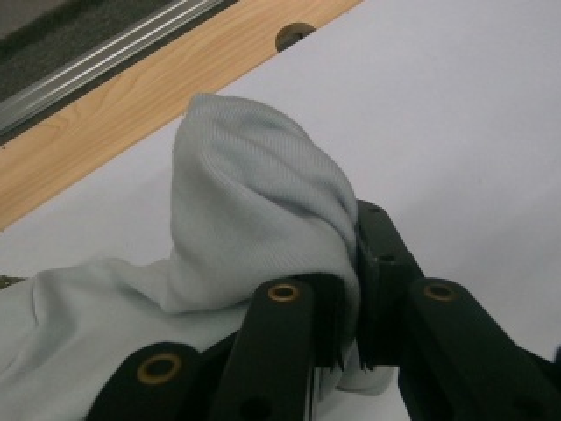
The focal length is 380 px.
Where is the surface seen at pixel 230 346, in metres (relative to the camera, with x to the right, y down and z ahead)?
(-0.009, 0.025, 0.071)

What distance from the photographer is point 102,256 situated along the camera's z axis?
34.9cm

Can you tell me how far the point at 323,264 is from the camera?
0.276 feet

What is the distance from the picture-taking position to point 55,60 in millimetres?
1165

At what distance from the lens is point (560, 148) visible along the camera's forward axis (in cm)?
34.0

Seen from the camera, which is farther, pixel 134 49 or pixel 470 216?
pixel 134 49

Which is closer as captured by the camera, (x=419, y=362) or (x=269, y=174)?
(x=419, y=362)

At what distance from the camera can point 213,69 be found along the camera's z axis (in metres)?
0.415

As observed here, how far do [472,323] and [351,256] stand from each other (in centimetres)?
3.5

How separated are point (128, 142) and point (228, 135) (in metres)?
0.342

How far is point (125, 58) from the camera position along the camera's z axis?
1.143 metres

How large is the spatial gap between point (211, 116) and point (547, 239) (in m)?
0.339

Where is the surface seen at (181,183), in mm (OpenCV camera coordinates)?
(-26, -7, 100)

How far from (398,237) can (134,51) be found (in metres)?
1.240

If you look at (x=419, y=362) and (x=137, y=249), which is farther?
(x=137, y=249)

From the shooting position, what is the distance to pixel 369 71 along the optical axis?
377 mm

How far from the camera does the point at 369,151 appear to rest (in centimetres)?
35.4
